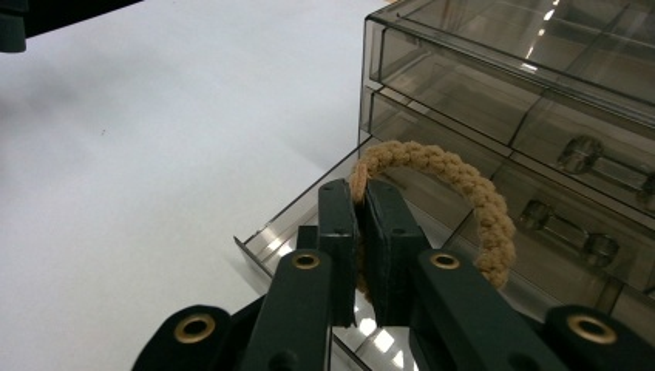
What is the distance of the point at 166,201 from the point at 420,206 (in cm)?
16.7

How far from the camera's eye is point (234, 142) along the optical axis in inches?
10.11

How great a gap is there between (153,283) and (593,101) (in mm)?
218

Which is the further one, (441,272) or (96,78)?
(96,78)

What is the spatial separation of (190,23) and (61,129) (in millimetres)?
192

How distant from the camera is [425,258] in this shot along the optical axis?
0.232ft

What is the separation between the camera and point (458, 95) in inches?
5.80

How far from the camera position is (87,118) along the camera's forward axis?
28.6 centimetres

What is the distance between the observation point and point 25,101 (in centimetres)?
30.5

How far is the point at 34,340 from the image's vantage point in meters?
0.170

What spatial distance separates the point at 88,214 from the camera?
220mm

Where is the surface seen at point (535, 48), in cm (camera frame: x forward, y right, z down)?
(13.7, 8.6, -5.6)

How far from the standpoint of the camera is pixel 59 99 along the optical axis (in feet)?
1.001

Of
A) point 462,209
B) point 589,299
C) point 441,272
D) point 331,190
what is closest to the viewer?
point 441,272

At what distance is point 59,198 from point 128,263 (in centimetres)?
8.5

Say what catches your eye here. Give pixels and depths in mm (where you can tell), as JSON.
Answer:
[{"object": "tan braided ring", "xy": [454, 186]}, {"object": "drawer", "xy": [271, 238], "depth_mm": 202}]

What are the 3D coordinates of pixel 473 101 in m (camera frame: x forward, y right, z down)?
(0.143, 0.063, -0.036)

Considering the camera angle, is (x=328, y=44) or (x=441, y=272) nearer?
(x=441, y=272)
